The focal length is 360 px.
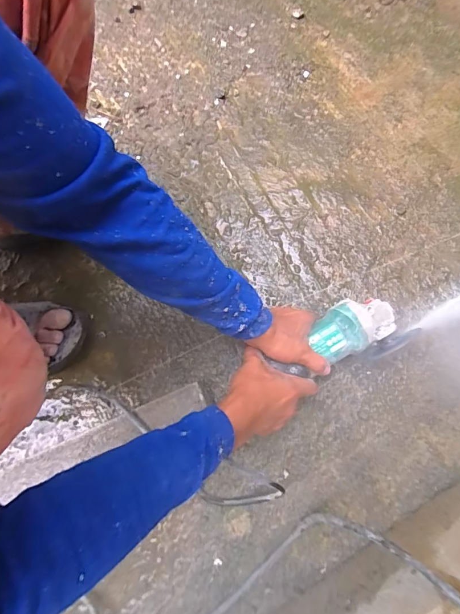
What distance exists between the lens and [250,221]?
616mm

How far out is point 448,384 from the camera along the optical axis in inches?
20.97

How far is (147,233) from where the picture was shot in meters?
0.327

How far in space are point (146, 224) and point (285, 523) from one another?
44.7 centimetres

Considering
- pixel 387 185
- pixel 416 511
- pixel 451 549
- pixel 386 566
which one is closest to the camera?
pixel 451 549

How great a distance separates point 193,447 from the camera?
367 mm

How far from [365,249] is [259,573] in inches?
19.22

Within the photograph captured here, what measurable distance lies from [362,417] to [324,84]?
61.3cm

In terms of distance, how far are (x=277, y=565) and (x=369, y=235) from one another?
500 millimetres

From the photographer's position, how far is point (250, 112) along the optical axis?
65.6 cm

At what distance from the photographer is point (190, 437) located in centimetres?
37.2

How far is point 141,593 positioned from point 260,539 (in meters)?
0.165

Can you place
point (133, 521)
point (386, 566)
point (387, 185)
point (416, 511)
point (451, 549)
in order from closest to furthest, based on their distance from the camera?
point (133, 521), point (451, 549), point (386, 566), point (416, 511), point (387, 185)

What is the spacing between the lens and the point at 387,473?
526 mm

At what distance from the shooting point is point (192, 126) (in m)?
0.664

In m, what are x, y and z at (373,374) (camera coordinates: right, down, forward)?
(0.224, 0.098, 0.550)

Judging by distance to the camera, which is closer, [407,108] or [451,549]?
[451,549]

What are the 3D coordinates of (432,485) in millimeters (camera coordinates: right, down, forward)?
(288, 245, 517)

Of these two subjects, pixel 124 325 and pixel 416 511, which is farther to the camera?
pixel 124 325

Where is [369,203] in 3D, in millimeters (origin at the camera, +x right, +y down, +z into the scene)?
(250, -187, 599)

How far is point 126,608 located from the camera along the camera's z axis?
53.1 cm

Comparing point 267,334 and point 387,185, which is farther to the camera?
point 387,185

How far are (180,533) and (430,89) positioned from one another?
2.817 feet
